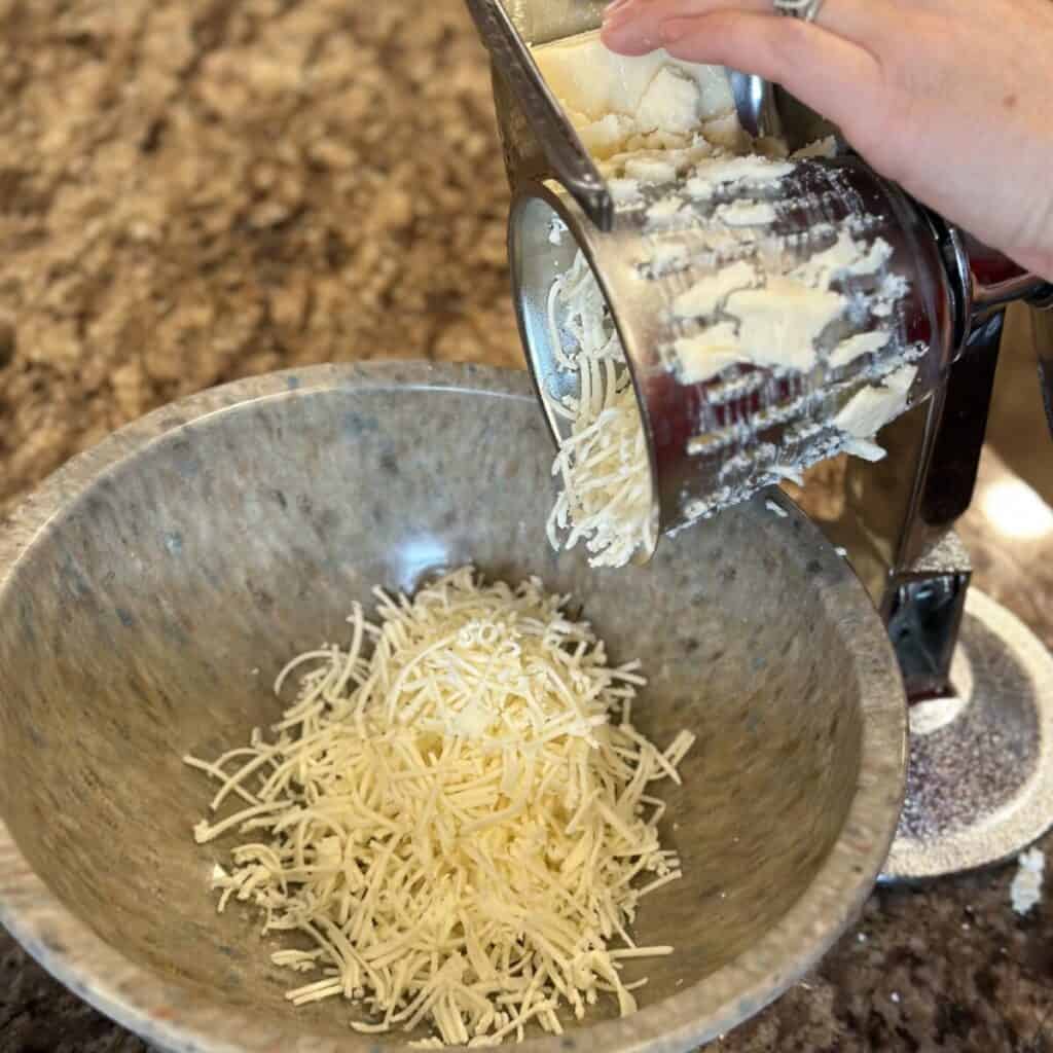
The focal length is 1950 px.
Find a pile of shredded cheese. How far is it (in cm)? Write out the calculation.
Position in the image: (450, 817)
Edges: (379, 1031), (531, 580)
Apparent size = √((531 − 379)² + (1031 − 580)²) = 476 px
Physical size ≈ 12.0 cm
Depth = focal length × physical size / apparent size = 1950 × 12.0 / 476 = 49.2 cm
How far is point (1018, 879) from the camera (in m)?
0.540
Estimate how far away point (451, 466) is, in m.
0.545
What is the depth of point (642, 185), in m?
0.421
